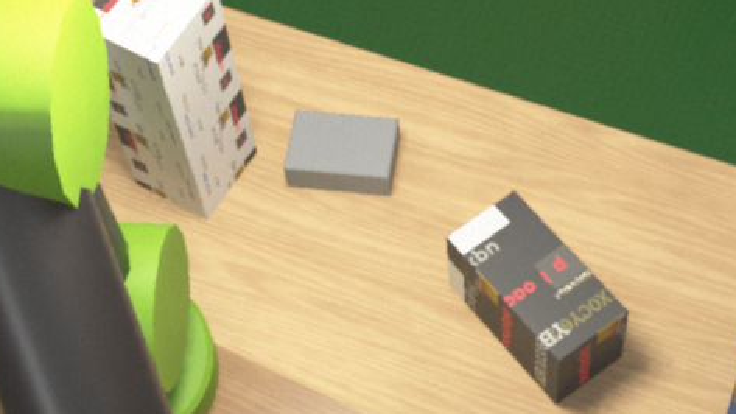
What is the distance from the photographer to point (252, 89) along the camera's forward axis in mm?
1313

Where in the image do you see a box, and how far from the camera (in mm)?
[175, 84], 1113 mm

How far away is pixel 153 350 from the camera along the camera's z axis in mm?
1036

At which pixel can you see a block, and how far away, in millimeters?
(343, 153), 1243 millimeters

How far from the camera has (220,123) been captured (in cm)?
120.1

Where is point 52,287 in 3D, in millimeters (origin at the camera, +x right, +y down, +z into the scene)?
(-160, 41, 840)

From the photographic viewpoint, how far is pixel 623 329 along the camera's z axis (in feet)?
3.71

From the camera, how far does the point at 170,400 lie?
1144 millimetres

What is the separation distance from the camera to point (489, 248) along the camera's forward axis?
3.752 feet

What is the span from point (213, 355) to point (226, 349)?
0.03 metres

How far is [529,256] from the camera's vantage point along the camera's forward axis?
3.735 ft

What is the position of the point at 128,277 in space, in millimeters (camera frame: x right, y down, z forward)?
(-150, 44, 1036)

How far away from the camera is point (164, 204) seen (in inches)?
49.86
